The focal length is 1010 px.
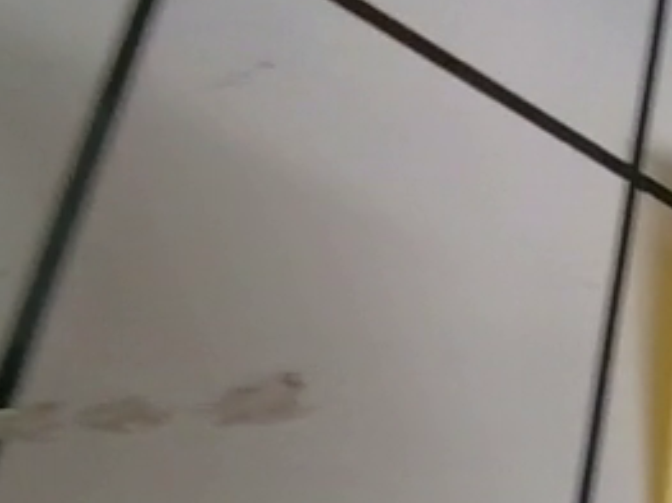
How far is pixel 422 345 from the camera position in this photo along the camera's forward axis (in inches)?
6.52

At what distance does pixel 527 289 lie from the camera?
18.0 cm

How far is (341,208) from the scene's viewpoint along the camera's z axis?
0.164m

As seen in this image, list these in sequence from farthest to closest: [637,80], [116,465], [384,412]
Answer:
[637,80]
[384,412]
[116,465]

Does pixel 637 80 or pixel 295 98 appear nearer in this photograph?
pixel 295 98

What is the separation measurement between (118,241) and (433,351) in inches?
2.13

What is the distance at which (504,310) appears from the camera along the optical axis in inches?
6.94

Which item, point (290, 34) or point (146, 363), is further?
point (290, 34)

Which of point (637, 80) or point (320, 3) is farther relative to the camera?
point (637, 80)

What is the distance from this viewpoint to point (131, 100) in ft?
0.495

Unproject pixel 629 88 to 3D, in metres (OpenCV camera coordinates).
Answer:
(0.061, -0.034, 0.206)

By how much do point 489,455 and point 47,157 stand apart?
84 millimetres

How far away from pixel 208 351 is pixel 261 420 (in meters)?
0.013

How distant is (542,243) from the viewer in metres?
0.185

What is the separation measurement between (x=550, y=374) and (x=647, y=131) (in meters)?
0.061

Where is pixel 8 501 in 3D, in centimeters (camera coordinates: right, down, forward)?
(-4.1, 3.2, 12.9)

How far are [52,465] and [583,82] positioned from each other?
12.5 cm

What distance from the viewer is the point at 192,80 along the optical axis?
0.157m

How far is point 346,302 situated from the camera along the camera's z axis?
161mm

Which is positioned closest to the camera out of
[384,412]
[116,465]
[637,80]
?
[116,465]

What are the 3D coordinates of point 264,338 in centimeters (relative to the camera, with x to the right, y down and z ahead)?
(-1.0, 1.3, 15.2)

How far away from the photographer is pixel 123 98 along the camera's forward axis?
0.493ft
